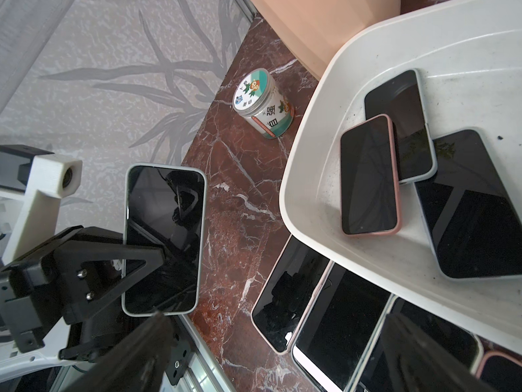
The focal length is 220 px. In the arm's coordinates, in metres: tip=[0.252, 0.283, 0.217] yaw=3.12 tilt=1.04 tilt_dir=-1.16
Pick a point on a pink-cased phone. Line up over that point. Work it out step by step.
Pink-cased phone: at (390, 128)
Where the gripper would land: (384, 313)
Error right in the image ≈ 0.050 m
Error up in the image ≈ 0.197 m
Image right, in the arm's axes = (cos(yaw), sin(yaw)) = (cos(3.12), sin(3.12)) = (-1.000, 0.022)
Image up, in the arm's axes = (-sin(yaw), cos(yaw)) = (-0.022, -1.000)
Move = error right × image right + error up × image up = 0.050 × (-1.000, 0.022) + 0.197 × (-0.022, -1.000) = (-0.054, -0.196) m
Target = tip + move = (0.252, 0.283) + (-0.054, -0.196) = (0.198, 0.087) m
Distance to move = √((-0.054)² + (-0.196)²) = 0.203 m
Lined up before the move (within 0.02 m)? 0.203 ≥ 0.02, so no
